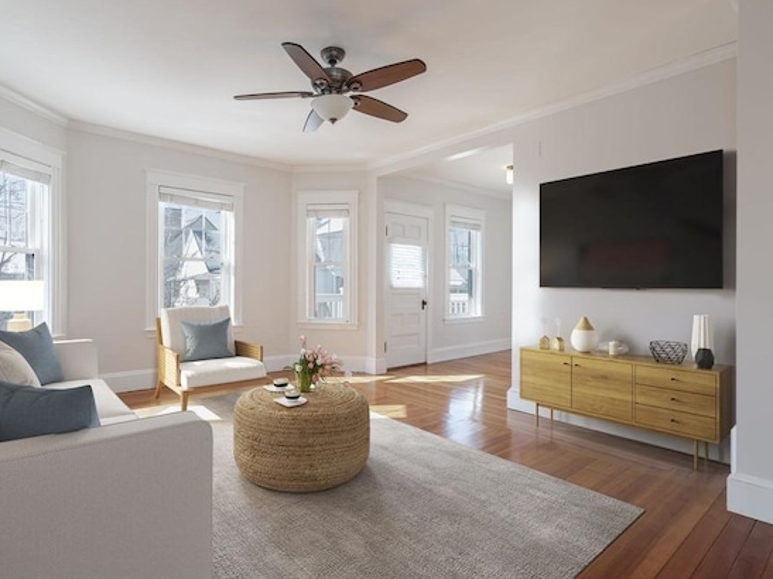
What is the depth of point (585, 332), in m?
3.364
